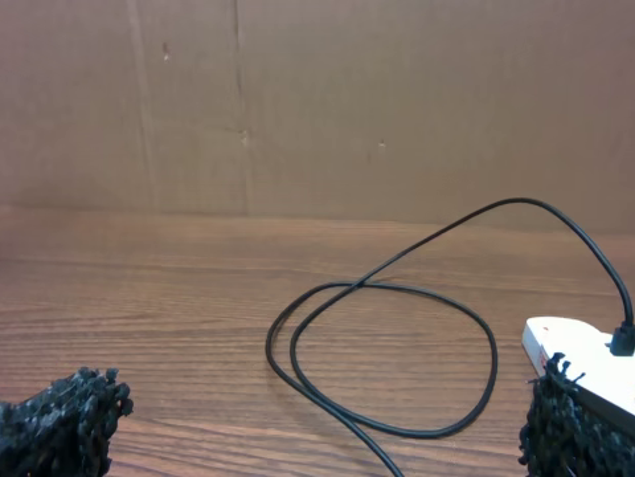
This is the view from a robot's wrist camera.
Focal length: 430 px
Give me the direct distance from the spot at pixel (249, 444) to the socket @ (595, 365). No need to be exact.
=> Approximately 241 millimetres
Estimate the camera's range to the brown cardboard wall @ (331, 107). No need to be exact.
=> Approximately 575 millimetres
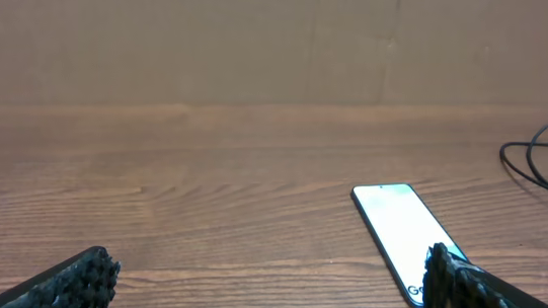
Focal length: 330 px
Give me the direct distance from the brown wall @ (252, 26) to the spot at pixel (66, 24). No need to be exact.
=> Approximately 304 millimetres
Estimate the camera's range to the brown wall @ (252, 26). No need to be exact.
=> Approximately 559 millimetres
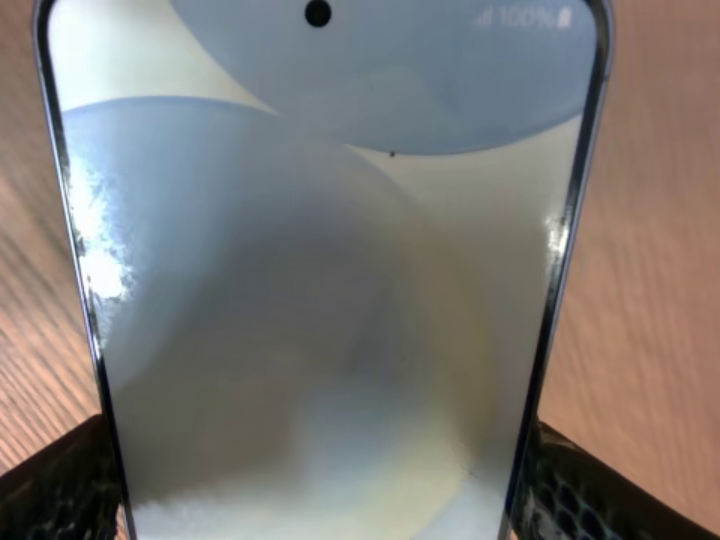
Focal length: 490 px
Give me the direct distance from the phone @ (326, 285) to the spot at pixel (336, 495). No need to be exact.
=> Approximately 40 millimetres
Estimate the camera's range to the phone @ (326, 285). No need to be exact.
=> Approximately 74 millimetres
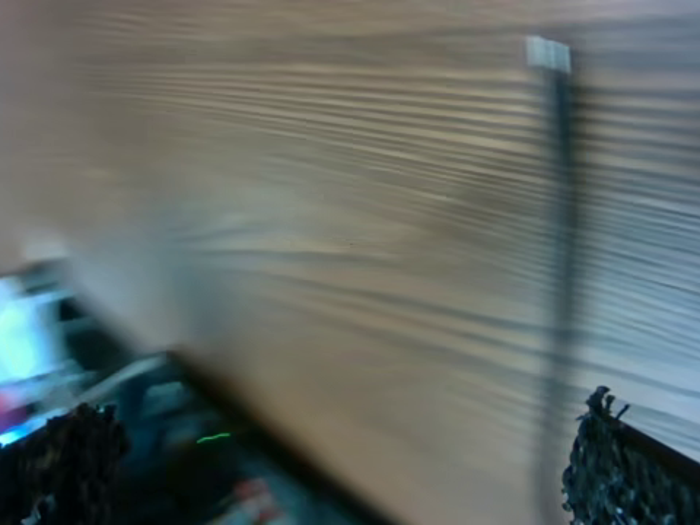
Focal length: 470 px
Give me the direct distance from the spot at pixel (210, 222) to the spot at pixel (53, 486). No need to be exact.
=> Approximately 208 millimetres
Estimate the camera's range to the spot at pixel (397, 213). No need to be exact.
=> Approximately 176 millimetres
